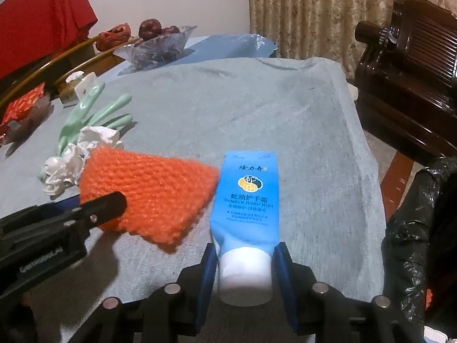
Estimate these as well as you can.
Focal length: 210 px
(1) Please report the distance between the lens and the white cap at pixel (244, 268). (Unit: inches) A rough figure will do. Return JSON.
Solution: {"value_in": 4}
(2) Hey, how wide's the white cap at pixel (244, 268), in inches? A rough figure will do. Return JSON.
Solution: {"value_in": 1}
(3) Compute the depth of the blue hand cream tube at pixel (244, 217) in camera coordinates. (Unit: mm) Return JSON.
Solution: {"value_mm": 128}
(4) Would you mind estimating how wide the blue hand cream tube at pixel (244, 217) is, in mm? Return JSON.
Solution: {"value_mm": 40}
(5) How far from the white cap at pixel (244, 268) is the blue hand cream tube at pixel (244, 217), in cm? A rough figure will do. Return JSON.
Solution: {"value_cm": 4}
